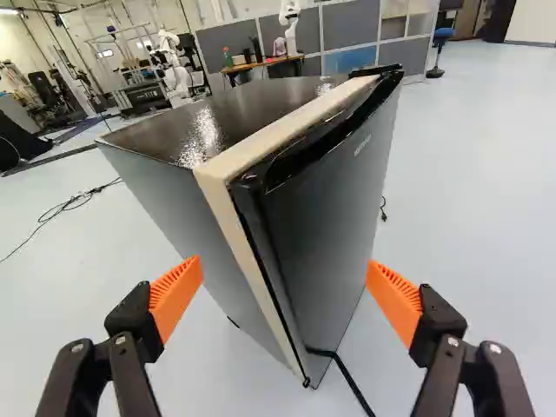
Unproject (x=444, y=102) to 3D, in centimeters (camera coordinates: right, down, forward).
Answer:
(200.0, -149.6, 257.3)

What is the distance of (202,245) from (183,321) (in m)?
0.730

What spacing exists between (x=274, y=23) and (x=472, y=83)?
298.2 centimetres

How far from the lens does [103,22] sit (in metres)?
4.775

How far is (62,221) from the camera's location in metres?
1.725

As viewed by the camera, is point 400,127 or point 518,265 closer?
point 518,265

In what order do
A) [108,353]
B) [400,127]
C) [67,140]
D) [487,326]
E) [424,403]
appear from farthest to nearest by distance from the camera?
[67,140] > [400,127] > [487,326] > [108,353] > [424,403]

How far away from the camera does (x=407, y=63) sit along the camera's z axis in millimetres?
3261

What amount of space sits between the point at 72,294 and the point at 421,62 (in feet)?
16.456

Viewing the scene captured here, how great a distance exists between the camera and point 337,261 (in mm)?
426

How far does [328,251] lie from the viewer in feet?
1.194

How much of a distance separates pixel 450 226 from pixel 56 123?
324.61 inches

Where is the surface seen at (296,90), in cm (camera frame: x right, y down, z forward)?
(1.9, -26.5, 42.2)

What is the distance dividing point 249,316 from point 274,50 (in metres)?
3.346

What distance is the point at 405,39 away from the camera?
304.8 centimetres

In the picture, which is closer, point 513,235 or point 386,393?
point 386,393

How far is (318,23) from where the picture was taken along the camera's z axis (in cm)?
276.3

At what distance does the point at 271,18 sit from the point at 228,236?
345.8 cm

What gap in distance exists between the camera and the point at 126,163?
1.107 ft

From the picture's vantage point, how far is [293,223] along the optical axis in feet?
0.773

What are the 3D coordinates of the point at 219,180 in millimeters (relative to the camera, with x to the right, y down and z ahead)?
(-63, -36, 192)

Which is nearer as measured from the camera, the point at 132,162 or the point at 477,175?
the point at 132,162

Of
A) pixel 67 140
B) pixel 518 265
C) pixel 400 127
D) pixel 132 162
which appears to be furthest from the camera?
pixel 67 140
